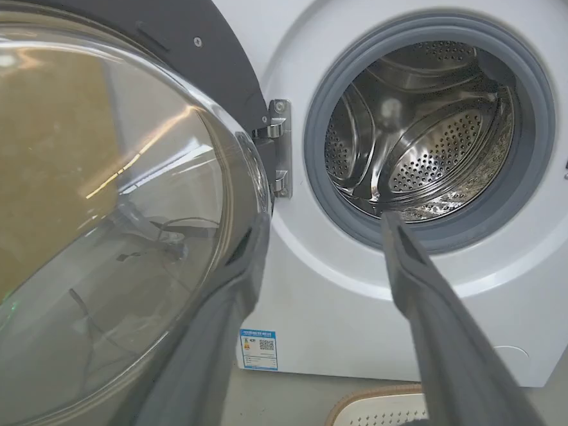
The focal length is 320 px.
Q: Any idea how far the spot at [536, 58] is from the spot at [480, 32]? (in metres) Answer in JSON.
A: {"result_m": 0.078}
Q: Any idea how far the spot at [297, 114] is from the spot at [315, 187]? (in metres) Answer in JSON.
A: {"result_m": 0.106}
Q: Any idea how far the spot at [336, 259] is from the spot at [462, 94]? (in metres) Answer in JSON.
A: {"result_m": 0.486}
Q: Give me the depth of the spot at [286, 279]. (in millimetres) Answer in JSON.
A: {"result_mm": 518}
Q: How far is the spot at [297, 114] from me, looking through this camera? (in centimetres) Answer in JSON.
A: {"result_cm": 41.7}
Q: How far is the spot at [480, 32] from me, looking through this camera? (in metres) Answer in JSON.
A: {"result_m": 0.324}
